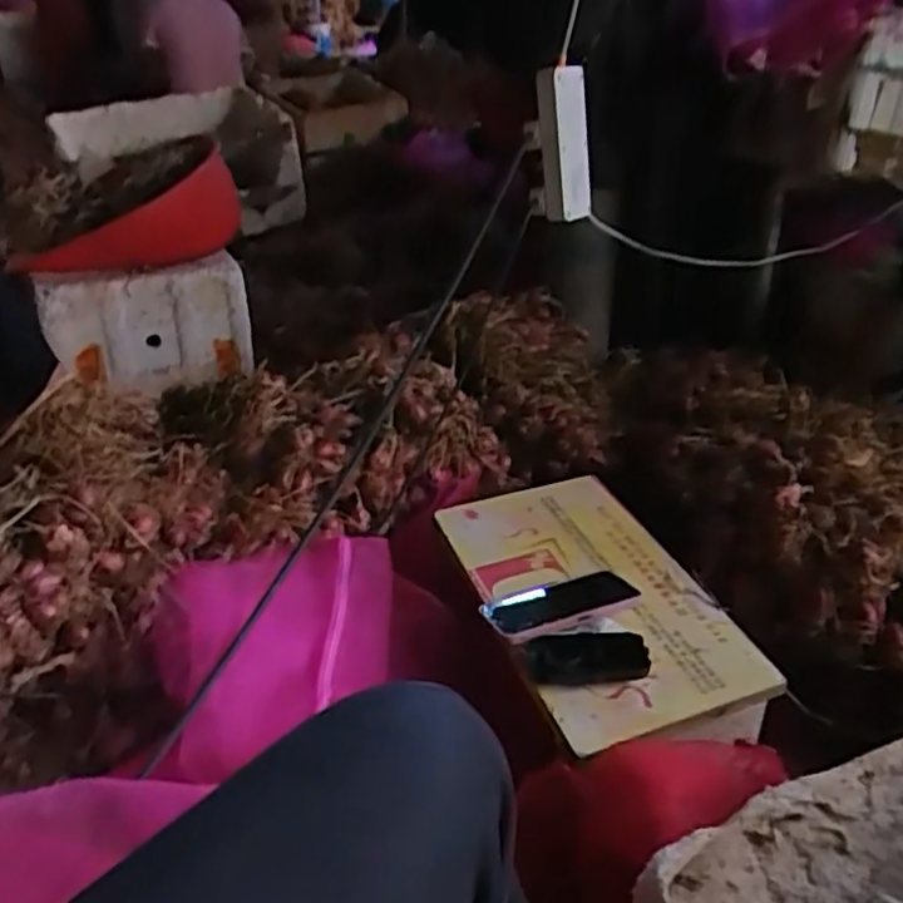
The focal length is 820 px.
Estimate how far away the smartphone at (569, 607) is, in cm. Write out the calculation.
Opposite edges: (491, 626), (629, 584)
True size across the view ~ 15.7 cm
Size in the image = sqrt((629 - 491)**2 + (626 - 584)**2) = 144 px
Distance from the camera = focal length * true size / size in the image = 820 * 15.7 / 144 = 89.4 cm
